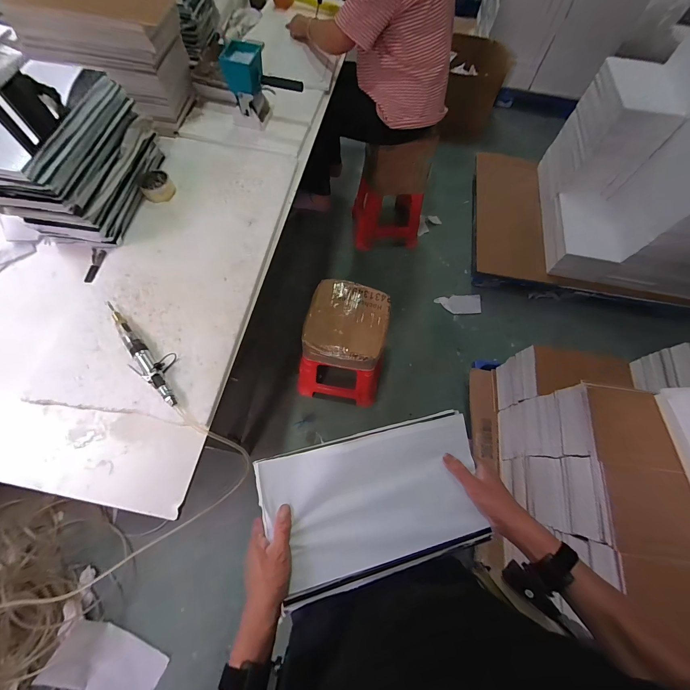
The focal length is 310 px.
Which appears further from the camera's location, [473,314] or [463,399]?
[473,314]

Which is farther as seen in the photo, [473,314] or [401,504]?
[473,314]

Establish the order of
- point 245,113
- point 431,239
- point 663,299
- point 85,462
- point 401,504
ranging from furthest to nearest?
1. point 431,239
2. point 663,299
3. point 245,113
4. point 85,462
5. point 401,504

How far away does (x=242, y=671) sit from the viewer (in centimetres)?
35.7

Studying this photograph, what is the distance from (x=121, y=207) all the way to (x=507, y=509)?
1110mm

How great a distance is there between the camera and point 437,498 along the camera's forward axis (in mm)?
527

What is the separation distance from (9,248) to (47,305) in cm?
22.4

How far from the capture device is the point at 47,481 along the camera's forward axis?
0.607 m

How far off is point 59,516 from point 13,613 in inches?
12.50

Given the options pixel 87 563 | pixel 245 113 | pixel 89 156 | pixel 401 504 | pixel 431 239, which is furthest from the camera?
pixel 431 239

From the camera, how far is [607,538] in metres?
0.776

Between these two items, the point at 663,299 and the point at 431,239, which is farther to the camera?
the point at 431,239

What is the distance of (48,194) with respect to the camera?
0.677 meters

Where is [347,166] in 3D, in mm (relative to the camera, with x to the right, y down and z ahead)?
(14, -1160, 2029)

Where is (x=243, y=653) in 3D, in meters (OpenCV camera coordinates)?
(-0.120, 0.365, 0.370)

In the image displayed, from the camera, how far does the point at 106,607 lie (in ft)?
3.936

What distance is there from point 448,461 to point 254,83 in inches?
46.73

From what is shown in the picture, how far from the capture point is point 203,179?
3.112 ft

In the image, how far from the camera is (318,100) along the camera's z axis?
111.8 cm

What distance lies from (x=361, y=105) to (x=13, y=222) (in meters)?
1.459

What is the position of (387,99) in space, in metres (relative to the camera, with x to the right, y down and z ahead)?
(0.172, -0.980, 1.247)

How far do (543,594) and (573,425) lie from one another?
67.6 cm

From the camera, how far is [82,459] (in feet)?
2.061
